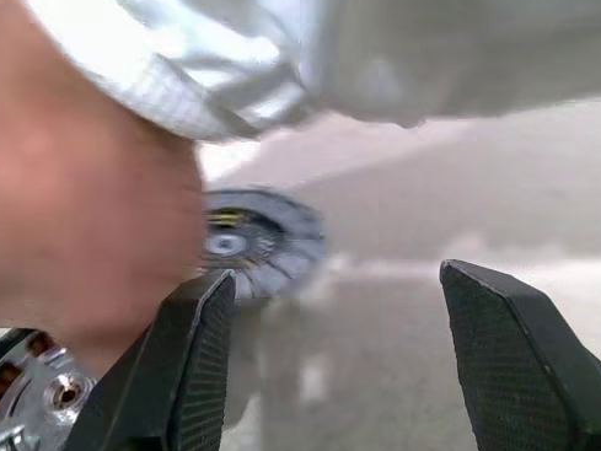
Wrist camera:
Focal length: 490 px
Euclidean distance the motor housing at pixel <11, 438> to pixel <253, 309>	0.084 meters
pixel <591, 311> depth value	0.159 meters
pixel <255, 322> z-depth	0.172 meters
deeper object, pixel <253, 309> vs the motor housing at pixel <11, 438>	Pixel <253, 309>
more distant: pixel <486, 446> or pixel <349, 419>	Pixel <349, 419>
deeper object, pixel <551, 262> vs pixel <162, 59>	Pixel <551, 262>
